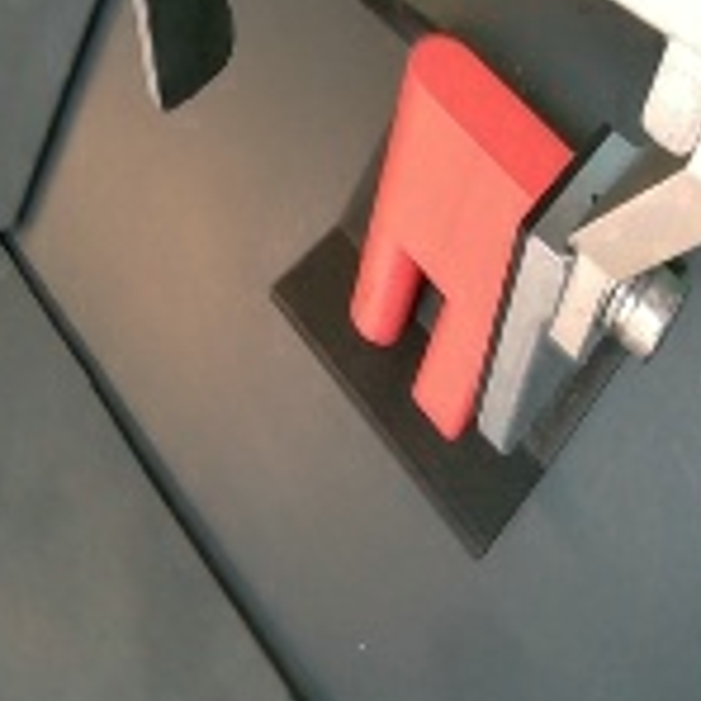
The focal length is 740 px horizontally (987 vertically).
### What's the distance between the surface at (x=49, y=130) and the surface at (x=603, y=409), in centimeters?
roughly 32.1cm

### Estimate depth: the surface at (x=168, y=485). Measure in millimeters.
Maybe 397mm.

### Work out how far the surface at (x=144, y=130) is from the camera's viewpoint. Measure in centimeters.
38.7cm, roughly.

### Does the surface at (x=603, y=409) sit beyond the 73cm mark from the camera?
no

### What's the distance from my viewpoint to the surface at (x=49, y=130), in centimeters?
I'd estimate 41.9cm.

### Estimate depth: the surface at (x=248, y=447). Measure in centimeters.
That's 37.1cm.

